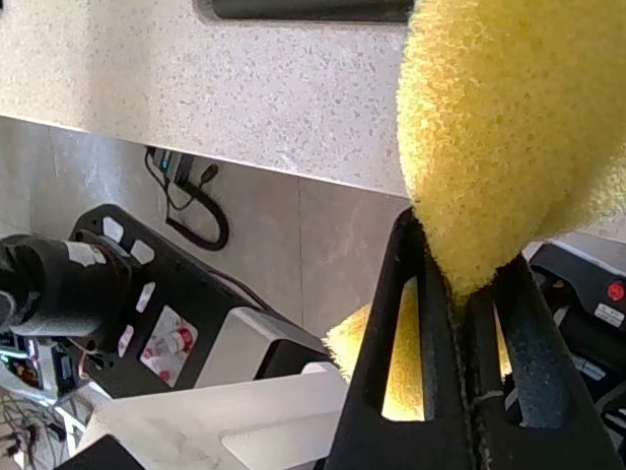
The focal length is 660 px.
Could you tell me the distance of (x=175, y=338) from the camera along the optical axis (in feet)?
1.97

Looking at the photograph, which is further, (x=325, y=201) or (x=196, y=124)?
(x=325, y=201)

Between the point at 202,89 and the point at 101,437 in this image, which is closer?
the point at 101,437

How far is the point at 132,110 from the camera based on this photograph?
0.57 m

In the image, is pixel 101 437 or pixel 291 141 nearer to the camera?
pixel 101 437

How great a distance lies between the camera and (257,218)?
5.916 feet

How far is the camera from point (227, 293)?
0.58 m

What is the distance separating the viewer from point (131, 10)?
0.54 meters

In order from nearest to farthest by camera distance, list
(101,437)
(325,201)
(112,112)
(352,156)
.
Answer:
(101,437) < (352,156) < (112,112) < (325,201)

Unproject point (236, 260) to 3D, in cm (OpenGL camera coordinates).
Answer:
(-20.8, -7.3, -189.3)

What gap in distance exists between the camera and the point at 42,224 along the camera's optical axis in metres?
2.55

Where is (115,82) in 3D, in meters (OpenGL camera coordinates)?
(-0.163, 0.128, -0.574)

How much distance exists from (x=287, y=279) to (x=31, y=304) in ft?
4.03

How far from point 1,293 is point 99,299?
0.09 meters

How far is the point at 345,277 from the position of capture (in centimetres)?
164.7

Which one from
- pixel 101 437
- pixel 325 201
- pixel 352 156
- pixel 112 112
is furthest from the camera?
pixel 325 201

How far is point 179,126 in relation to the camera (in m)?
0.53

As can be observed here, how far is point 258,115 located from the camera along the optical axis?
472 mm

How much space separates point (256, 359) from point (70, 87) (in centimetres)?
30.1

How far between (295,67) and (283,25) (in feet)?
0.09

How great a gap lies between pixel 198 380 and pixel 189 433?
25.0 cm

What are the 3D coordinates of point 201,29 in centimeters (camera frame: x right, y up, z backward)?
(-7.9, 14.9, -49.2)

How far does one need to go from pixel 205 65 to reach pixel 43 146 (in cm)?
211.6
